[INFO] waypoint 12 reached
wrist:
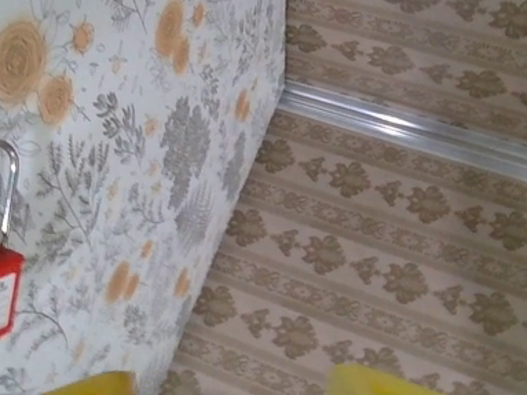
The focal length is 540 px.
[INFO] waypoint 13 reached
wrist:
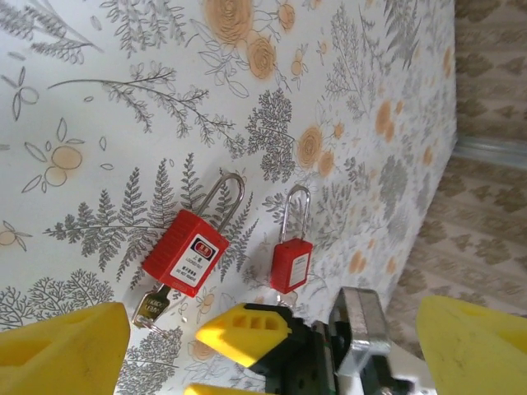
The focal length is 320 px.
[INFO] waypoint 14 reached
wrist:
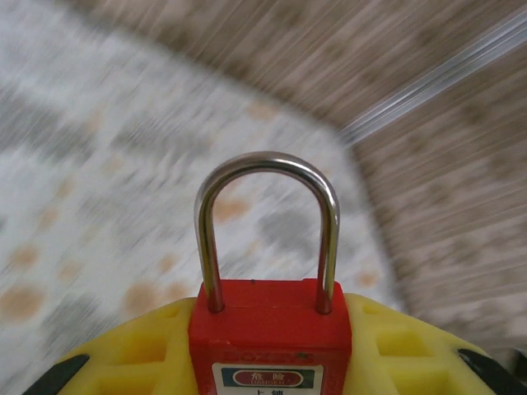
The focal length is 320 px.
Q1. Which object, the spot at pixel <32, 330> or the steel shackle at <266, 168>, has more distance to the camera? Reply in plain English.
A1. Ranking the spot at pixel <32, 330> and the steel shackle at <266, 168> by depth, the farther comes out as the spot at pixel <32, 330>.

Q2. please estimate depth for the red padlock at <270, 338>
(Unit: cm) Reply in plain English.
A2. The red padlock at <270, 338> has a depth from the camera of 7.1 cm.

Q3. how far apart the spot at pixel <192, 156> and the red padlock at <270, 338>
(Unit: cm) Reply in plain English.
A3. The distance separating the spot at pixel <192, 156> and the red padlock at <270, 338> is roughly 43.0 cm.

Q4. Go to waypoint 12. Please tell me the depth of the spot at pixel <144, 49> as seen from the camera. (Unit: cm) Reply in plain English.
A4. The depth at the spot at pixel <144, 49> is 37.2 cm.

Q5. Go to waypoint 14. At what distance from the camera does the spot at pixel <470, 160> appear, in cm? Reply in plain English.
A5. By my estimate, the spot at pixel <470, 160> is 72.0 cm from the camera.

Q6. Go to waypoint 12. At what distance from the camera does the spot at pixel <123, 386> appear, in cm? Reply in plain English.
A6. In camera coordinates, the spot at pixel <123, 386> has a depth of 8.4 cm.

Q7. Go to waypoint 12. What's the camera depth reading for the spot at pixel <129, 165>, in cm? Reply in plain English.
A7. The photo places the spot at pixel <129, 165> at a depth of 41.2 cm.

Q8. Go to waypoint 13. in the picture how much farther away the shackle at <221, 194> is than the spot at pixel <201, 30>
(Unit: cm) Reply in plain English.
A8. Depth-wise, the shackle at <221, 194> exceeds the spot at pixel <201, 30> by 5.1 cm.

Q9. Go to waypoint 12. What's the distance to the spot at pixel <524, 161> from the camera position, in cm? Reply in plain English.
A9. Seen from the camera, the spot at pixel <524, 161> lies at a depth of 91.8 cm.

